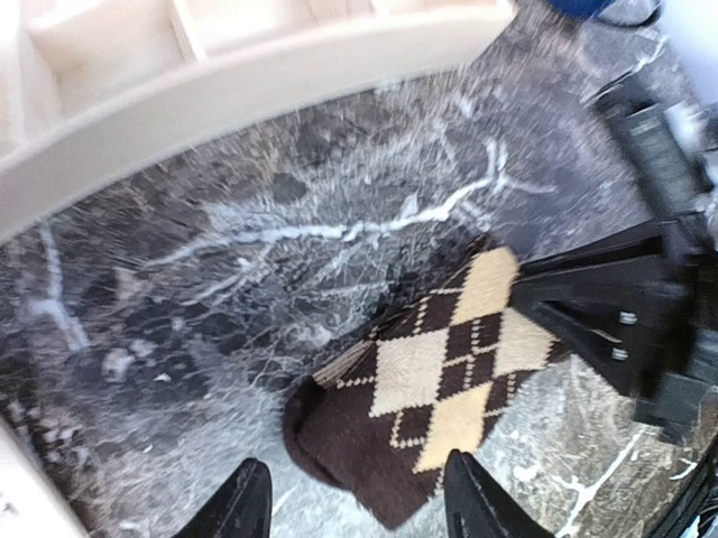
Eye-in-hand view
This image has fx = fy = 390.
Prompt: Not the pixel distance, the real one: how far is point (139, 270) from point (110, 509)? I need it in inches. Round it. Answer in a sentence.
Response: That's roughly 5 inches.

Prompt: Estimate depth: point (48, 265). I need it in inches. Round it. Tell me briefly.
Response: Roughly 6 inches.

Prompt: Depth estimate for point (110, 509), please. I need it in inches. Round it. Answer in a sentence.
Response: That's 5 inches.

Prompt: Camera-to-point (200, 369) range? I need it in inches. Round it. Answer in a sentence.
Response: Its depth is about 6 inches.

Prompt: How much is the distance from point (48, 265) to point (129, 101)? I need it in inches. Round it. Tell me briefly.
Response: About 4 inches.

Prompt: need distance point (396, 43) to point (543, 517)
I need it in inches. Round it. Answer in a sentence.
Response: I get 11 inches.

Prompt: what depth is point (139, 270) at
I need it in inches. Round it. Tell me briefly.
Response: 6 inches or so.

